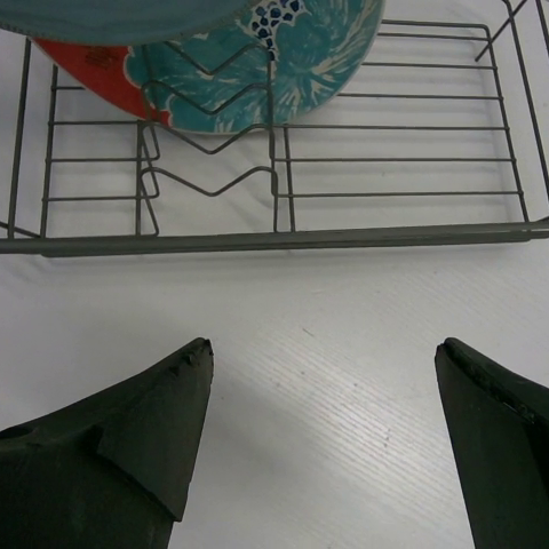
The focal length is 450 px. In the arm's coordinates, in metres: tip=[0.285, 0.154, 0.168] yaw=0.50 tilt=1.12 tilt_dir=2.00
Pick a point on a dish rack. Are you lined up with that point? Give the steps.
Dish rack: pixel (444, 145)
Spot straight below the gripper: (290, 379)
Offset right in the picture ≈ 0.131 m
Offset up in the picture ≈ 0.195 m
Picture right, in the arm's axes = (cos(yaw), sin(yaw)) = (cos(0.50), sin(0.50)) = (0.878, 0.479)
Picture up, in the arm's axes = (-sin(yaw), cos(yaw)) = (-0.479, 0.878)
Move = offset right · picture right + offset up · picture up = 0.131 · (0.878, 0.479) + 0.195 · (-0.479, 0.878) = (0.022, 0.234) m
New position = tip + move = (0.285, 0.154) + (0.022, 0.234) = (0.307, 0.388) m
Length of the move = √(0.022² + 0.234²) = 0.235 m
Lined up (within 0.02 m)? 0.235 ≥ 0.02, so no
